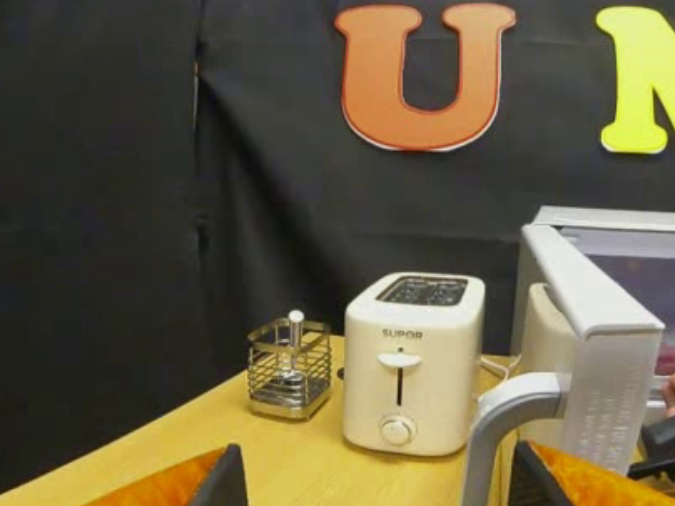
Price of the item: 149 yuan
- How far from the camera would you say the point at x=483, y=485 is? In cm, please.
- about 18.4 cm
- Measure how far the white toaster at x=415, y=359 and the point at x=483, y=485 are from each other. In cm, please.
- about 25.1 cm
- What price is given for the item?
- 149 yuan
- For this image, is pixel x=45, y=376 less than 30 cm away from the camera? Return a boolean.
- false
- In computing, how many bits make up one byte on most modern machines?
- Eight bits
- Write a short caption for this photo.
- Kitchen appliances on a table against black fabric
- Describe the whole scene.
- A pale toaster and a small metal wire basket sit on a wooden table, with a grey appliance and its open door at the right. Black fabric hangs behind them, decorated with large colourful letters. Parts of a gripper with orange pads show along the bottom edge.
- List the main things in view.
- Toaster, wire basket, table, grey appliance, black fabric, large letters, gripper fingers
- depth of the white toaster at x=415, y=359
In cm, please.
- about 43.6 cm
